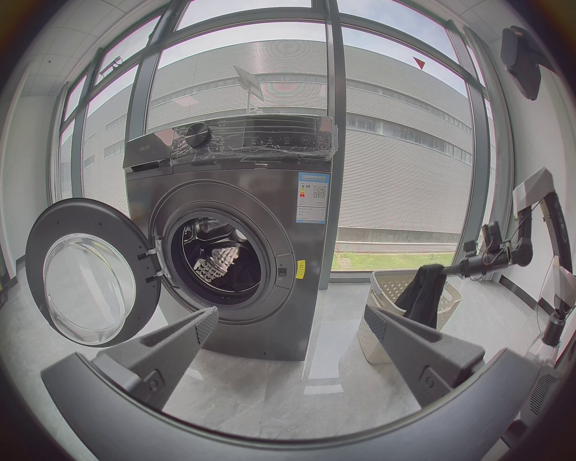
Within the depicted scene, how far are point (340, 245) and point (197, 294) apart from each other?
91.5cm

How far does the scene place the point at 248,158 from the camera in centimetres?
30.5

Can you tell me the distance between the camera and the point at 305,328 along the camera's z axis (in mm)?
459

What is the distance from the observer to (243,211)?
1.161 feet

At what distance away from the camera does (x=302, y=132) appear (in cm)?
28.9

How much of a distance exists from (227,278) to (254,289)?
0.441 feet

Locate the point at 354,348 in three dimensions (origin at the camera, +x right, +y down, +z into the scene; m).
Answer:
(0.313, 0.559, 0.587)

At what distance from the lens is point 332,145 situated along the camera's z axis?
0.293 meters

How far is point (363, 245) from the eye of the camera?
1.059 meters

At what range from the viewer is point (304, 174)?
317 millimetres

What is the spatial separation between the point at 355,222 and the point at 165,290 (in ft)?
3.506

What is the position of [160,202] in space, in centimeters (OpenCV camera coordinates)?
(-34.5, -7.5, 34.8)

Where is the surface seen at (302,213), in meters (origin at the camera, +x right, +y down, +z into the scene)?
(0.034, -0.036, 0.344)

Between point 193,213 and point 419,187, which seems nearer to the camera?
point 193,213

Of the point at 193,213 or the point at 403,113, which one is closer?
the point at 193,213

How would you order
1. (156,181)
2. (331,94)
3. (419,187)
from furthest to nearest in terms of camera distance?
1. (419,187)
2. (331,94)
3. (156,181)

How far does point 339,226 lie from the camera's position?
1.009 meters

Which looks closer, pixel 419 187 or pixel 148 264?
pixel 148 264

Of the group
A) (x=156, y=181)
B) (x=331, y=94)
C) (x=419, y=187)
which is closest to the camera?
(x=156, y=181)

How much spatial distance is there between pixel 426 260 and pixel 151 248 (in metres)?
1.834

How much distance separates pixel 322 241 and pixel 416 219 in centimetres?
108.2

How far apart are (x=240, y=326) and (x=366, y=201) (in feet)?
3.185

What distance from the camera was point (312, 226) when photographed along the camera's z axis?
35.2 centimetres
